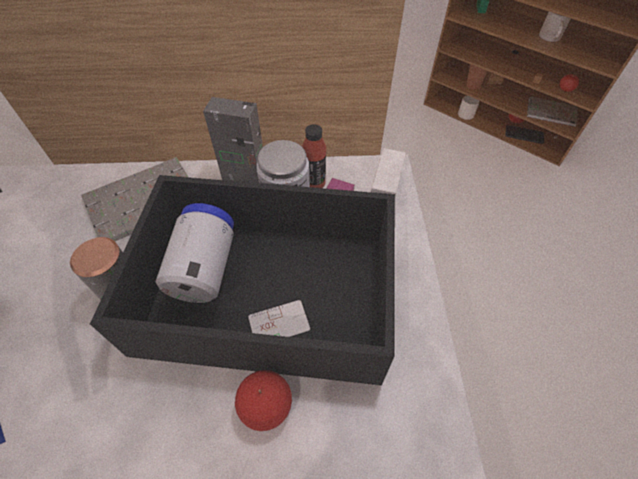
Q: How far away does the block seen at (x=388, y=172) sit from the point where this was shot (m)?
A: 0.755 m.
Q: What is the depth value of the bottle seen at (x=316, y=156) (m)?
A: 0.726 m.
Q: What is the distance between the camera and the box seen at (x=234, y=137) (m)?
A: 0.706 m.
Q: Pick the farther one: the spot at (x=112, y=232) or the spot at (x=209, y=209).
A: The spot at (x=112, y=232).
